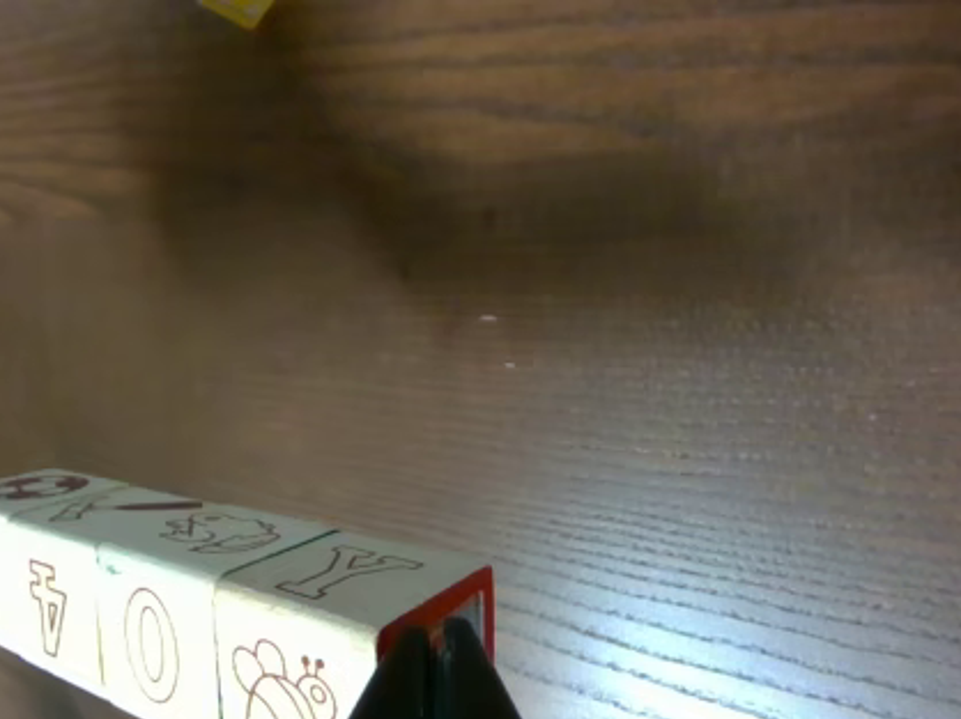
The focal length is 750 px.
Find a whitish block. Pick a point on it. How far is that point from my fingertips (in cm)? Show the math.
Where the fingertips would meet: at (414, 684), depth: about 9.5 cm
Whitish block: at (313, 607), depth: about 10.0 cm
Forward = object depth - fingertip depth = 10.0 - 9.5 = 0.5 cm
Right of the fingertips: about -1.4 cm
Down from the fingertips: about -0.8 cm
Total distance = sqrt(forward^2 + right^2 + down^2) = sqrt(0.5^2 + (-1.4)^2 + (-0.8)^2) = 1.7 cm
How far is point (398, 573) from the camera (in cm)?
11.4
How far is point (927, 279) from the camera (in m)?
0.19
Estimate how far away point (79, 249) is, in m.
0.37
